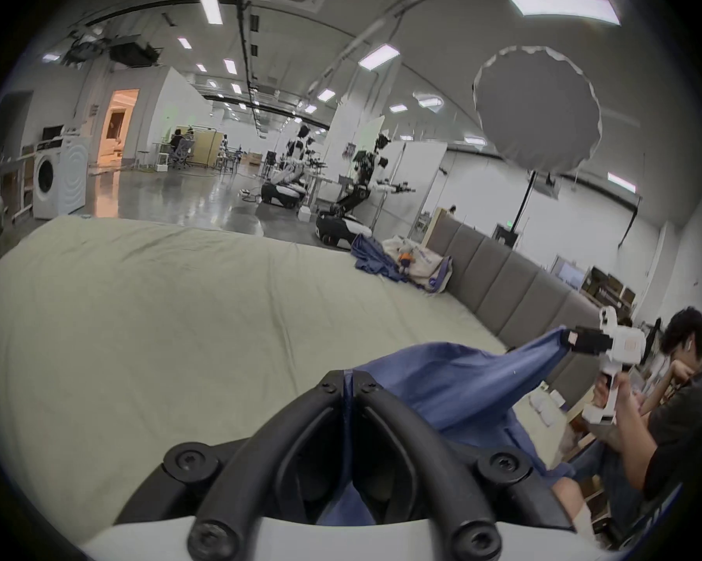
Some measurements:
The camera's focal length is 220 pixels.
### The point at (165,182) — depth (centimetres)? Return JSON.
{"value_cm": 315}

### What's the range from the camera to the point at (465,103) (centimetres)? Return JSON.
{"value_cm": 520}

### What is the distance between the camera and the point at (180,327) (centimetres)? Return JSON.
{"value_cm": 33}

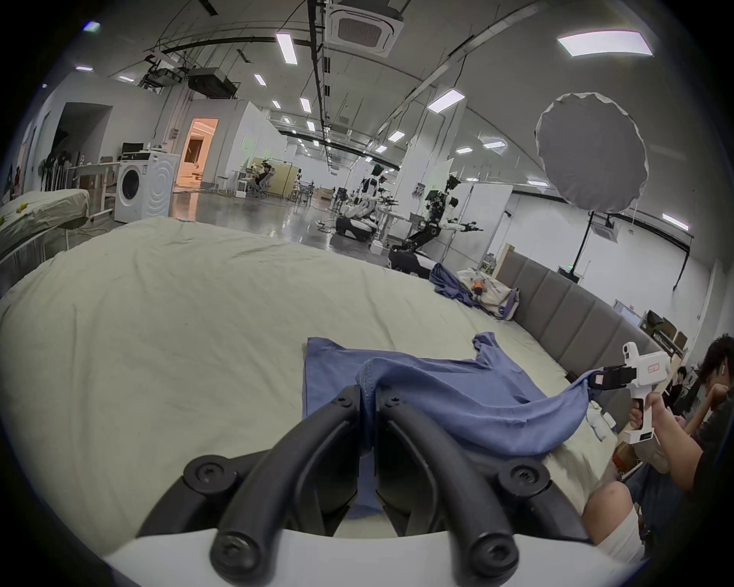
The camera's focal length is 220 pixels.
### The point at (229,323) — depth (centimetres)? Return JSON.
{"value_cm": 35}

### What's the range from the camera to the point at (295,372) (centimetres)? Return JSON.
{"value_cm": 31}

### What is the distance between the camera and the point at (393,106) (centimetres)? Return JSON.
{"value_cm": 539}

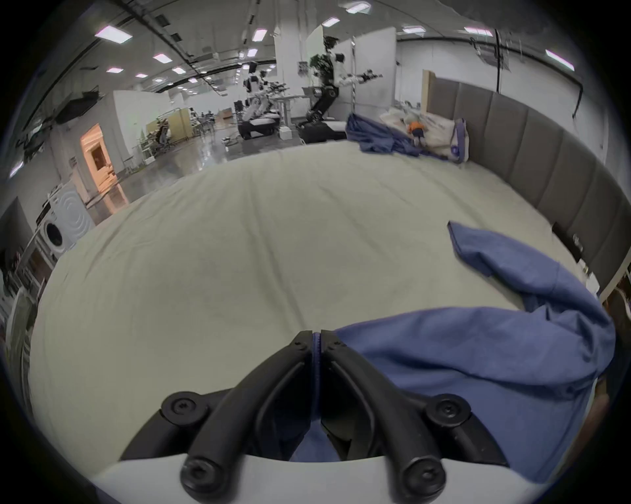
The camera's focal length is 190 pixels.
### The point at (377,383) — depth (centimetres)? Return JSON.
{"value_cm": 6}

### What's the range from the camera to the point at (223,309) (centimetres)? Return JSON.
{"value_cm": 17}

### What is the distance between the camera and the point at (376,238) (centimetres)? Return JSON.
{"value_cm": 24}

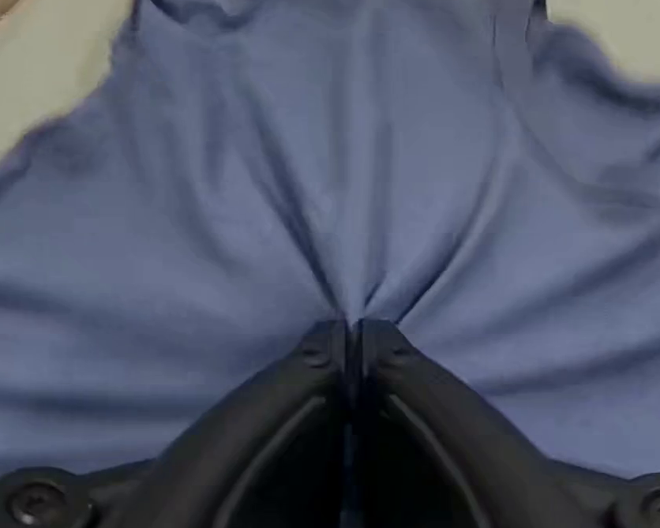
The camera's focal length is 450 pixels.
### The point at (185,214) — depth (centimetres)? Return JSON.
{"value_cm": 17}

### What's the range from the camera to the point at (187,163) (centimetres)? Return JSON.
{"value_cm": 18}

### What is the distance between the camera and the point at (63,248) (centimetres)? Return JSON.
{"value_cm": 17}

